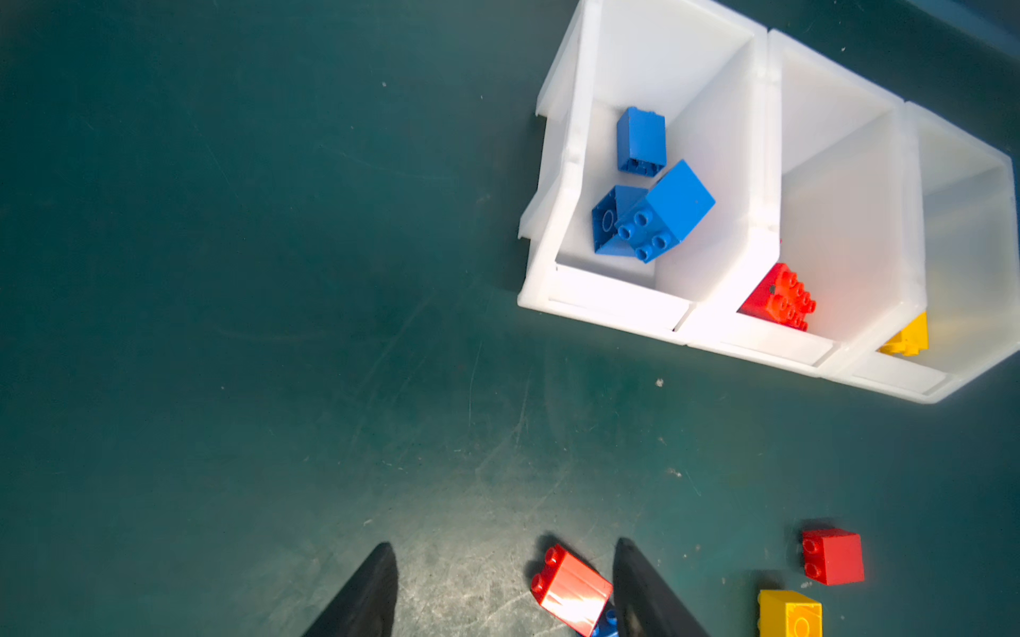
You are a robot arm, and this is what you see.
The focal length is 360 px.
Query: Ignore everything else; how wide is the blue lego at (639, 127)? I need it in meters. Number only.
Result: 0.04
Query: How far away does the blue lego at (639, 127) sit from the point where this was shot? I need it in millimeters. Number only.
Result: 262
